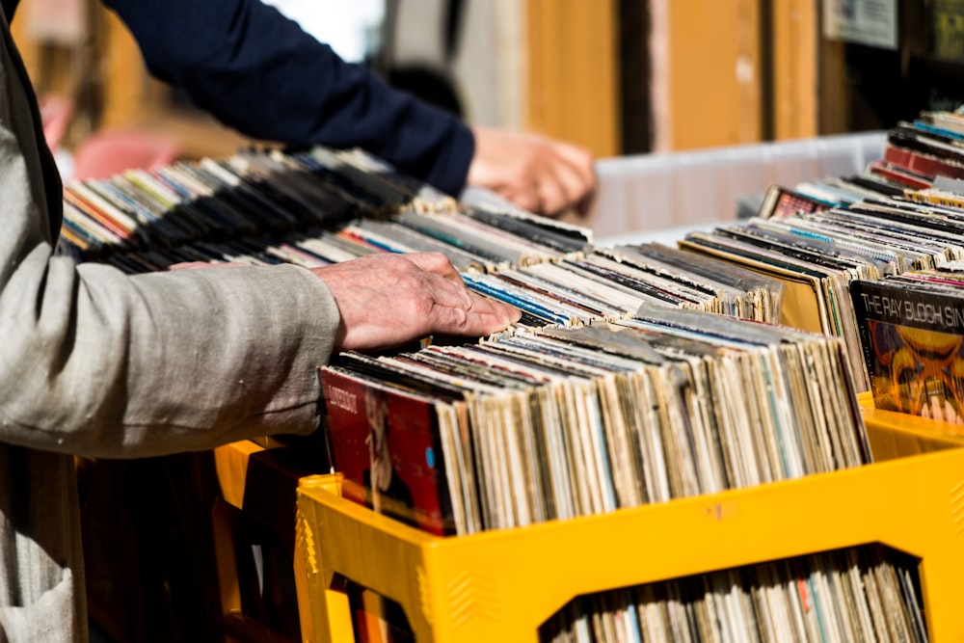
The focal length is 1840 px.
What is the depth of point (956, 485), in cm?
138.0
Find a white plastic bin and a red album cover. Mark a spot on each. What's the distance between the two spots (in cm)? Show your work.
White plastic bin: pixel (715, 180), depth ≈ 251.4 cm
Red album cover: pixel (388, 451), depth ≈ 137.2 cm
Gap in the image plane ≈ 48.5 cm
Depth gap = 251.4 - 137.2 = 114.2 cm
Distance = sqrt(gap in the image plane^2 + depth gap^2) = sqrt(48.5^2 + 114.2^2) = 124.1 cm
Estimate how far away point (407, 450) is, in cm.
135.4
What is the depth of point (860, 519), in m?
1.36
